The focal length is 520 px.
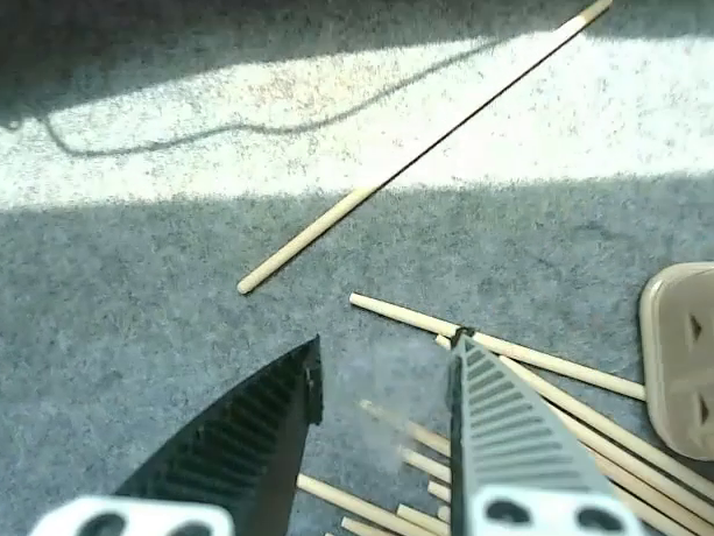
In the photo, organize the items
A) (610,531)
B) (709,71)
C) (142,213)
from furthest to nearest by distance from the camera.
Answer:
(142,213)
(709,71)
(610,531)

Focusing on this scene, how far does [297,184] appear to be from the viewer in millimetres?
226

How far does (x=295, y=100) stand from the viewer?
228mm

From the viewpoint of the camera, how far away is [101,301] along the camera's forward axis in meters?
0.238

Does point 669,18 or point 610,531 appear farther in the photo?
point 669,18

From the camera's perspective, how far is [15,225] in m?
0.246

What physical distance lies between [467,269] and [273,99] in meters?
0.111

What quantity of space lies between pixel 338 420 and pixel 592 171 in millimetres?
142

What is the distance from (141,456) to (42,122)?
0.527 feet

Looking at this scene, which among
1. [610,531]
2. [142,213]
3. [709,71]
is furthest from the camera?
[142,213]

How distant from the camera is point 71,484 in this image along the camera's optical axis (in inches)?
9.32

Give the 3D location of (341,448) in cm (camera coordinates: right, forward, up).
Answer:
(-0.6, 21.8, -7.5)

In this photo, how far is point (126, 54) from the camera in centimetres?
24.2

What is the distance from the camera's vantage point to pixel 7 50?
0.252 meters

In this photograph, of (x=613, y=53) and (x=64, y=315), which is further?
(x=64, y=315)

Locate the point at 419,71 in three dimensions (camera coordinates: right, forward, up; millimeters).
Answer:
(26, 220, 82)

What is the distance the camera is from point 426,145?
21.8 centimetres

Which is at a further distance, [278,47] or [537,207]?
[278,47]

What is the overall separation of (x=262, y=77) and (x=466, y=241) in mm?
114

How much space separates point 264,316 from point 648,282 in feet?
0.503

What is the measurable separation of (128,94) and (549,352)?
0.214m

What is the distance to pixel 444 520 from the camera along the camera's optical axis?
0.210 metres

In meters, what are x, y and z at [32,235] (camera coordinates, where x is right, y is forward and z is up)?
(-0.151, 0.245, 0.015)
